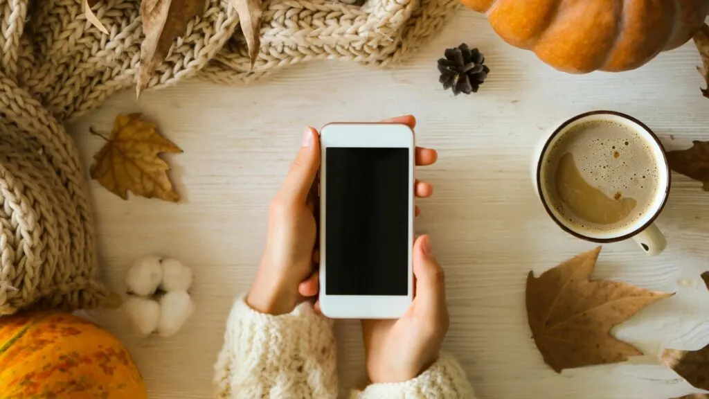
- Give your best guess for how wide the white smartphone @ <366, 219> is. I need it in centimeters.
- roughly 6.6 centimeters
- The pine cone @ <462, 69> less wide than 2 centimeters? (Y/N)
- N
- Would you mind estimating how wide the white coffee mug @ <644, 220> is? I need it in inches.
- roughly 3.6 inches
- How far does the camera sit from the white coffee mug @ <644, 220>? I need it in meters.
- roughly 0.643 meters
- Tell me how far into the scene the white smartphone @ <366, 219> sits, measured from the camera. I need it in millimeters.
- roughly 655 millimeters
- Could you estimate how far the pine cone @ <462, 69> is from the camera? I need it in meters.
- roughly 0.685 meters
